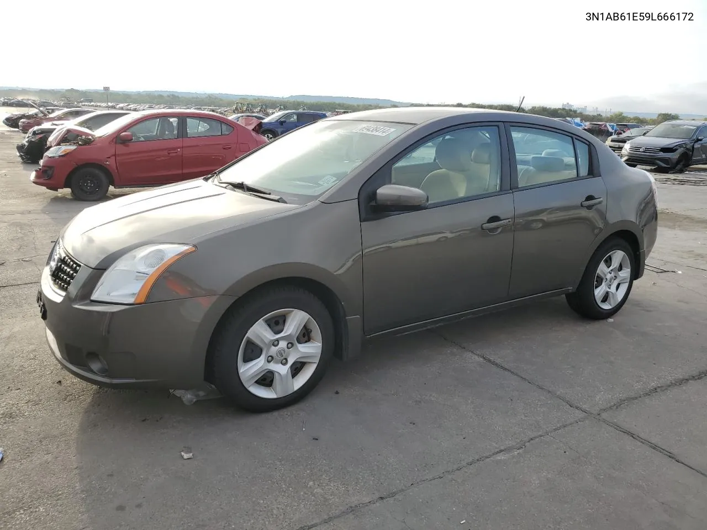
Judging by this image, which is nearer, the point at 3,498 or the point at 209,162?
the point at 3,498

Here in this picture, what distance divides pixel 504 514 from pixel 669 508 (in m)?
0.75

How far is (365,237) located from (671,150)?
17.2m

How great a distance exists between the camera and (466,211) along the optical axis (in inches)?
154

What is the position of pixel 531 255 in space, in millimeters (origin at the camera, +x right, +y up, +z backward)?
(1239, 67, -4277)

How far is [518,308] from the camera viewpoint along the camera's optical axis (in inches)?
205

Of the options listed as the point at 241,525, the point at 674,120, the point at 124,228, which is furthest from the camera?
the point at 674,120

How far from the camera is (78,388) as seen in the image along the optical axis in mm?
3547

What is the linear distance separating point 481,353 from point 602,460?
132 cm

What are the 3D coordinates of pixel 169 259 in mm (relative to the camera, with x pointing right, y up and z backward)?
(-902, 26, -3002)

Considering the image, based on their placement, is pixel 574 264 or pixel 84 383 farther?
pixel 574 264

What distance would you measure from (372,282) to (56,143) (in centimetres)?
957

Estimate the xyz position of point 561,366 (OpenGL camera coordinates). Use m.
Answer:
(1.39, -0.68, -4.11)

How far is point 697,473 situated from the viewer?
2951 mm

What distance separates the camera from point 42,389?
3520 mm

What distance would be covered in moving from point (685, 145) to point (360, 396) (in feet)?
59.0

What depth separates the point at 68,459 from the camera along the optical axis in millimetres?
2873

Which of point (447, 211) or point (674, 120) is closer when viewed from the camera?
point (447, 211)

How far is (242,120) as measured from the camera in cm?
2656

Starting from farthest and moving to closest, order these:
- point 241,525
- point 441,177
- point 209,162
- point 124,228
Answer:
point 209,162
point 441,177
point 124,228
point 241,525

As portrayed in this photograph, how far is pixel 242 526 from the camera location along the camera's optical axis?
247cm

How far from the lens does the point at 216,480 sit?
2764mm

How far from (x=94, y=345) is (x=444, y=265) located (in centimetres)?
207
